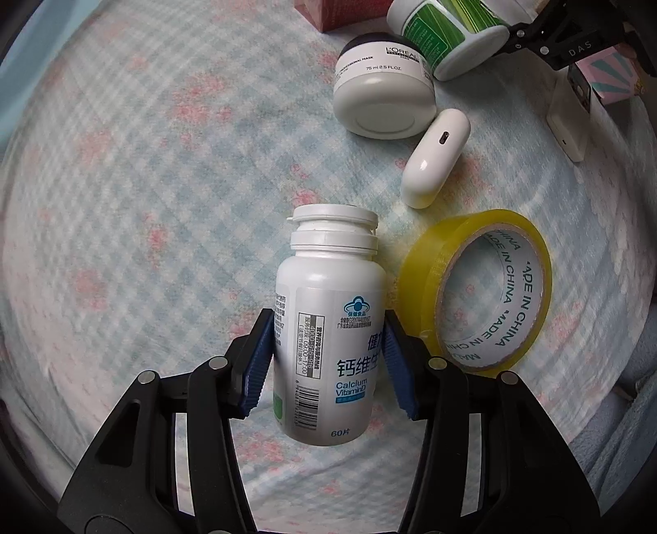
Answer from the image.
What's the difference between how far the yellow tape roll at (476, 291) is and how far the white vitamin bottle at (328, 328) is from the camera (inches)? Answer: 2.4
Which has the larger depth value, the white earbud case at (435, 158) or the pale blue checked cloth at (143, 185)? Answer: pale blue checked cloth
how far the white earbud case at (435, 158) from the white vitamin bottle at (328, 328)
Report lengths in inches. Answer: 3.5
distance camera point (294, 344)
Report lengths in inches. Answer: 3.6
please estimate depth for point (192, 298)
Report lengths in inches. Answer: 5.5
How much distance lies between the yellow tape roll at (476, 291) and point (192, 298), point to point (inches)? Answer: 7.3
Which sits closer to the camera, point (370, 63) or point (486, 158), in this frame? Answer: point (370, 63)
